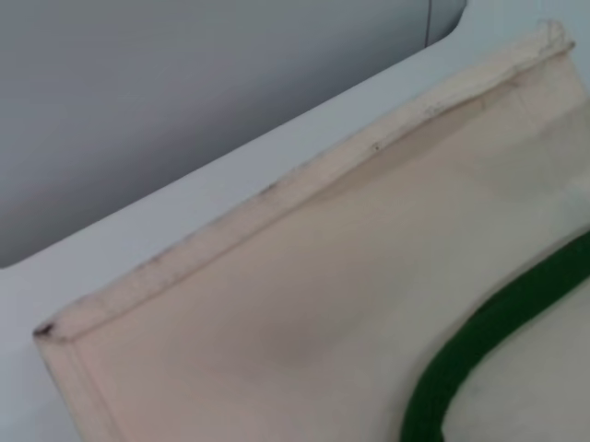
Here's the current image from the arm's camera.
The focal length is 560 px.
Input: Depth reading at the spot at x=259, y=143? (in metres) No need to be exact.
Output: 0.34
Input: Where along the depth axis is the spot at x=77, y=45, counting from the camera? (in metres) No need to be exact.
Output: 0.28
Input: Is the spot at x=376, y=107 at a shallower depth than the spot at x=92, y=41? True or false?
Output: false
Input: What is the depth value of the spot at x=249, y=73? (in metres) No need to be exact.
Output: 0.34
